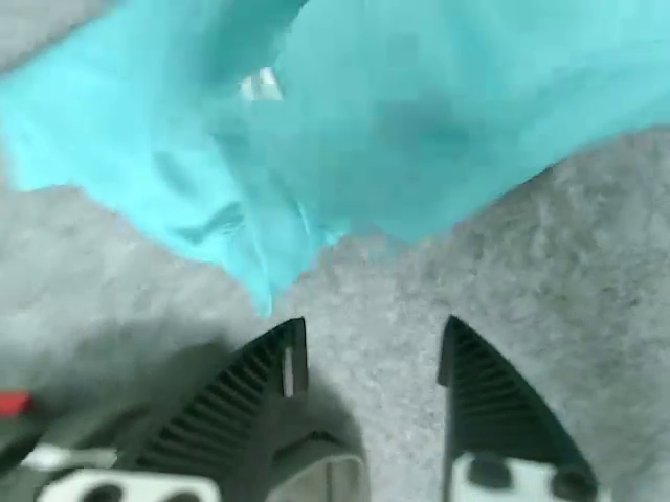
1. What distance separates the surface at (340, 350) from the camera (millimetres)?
199 millimetres
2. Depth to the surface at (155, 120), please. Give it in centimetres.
17.2 centimetres
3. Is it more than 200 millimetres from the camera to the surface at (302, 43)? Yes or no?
No
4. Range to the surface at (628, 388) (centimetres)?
20.0 centimetres
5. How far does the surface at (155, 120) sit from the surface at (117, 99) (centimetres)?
1.5 centimetres
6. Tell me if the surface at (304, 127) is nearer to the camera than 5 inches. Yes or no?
No
